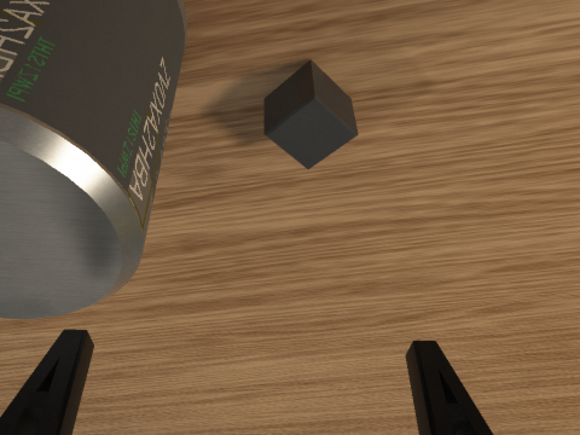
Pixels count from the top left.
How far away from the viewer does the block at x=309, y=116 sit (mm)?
193 mm
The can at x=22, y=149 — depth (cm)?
9.3 cm
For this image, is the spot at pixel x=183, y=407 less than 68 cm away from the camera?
yes
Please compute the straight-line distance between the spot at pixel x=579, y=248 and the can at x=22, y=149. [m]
0.298 m
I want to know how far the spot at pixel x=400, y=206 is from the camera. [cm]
26.8 cm
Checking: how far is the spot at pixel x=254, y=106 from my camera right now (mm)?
219 mm
